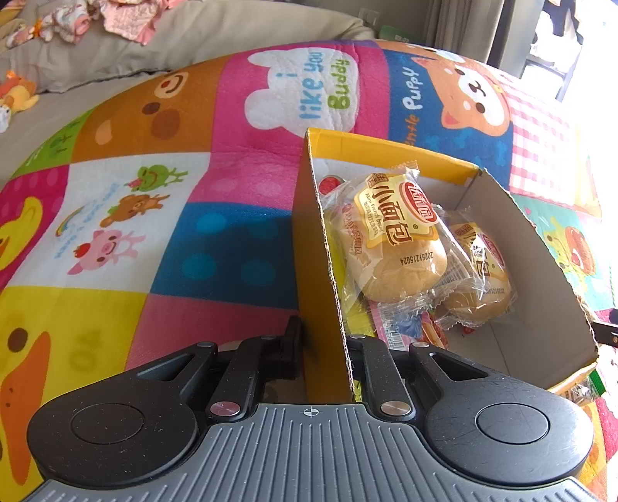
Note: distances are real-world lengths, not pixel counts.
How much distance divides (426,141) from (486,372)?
309 millimetres

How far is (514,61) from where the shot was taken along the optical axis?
0.528 m

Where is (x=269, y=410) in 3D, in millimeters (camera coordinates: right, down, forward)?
(-10, 36, 60)

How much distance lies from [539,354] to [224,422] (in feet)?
0.606

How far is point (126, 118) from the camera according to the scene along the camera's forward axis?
0.260m

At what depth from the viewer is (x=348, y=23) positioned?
68.3cm

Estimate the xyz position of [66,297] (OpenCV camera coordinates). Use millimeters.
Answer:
(-174, 30, 149)

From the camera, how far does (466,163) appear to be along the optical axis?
0.209 m

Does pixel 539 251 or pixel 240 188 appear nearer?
pixel 539 251

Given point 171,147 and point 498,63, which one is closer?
point 171,147

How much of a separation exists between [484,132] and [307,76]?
24.1 centimetres

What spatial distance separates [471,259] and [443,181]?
89 millimetres

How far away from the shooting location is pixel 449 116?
30.6 cm

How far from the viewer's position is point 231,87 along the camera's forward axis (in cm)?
27.4

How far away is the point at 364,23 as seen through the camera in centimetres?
70.4

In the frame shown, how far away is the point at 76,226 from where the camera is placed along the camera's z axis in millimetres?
212

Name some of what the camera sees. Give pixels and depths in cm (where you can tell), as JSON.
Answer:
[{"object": "yellow cardboard box", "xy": [314, 247]}, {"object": "cartoon play mat", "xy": [154, 192], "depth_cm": 24.6}]

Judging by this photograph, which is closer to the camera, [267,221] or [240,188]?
[267,221]
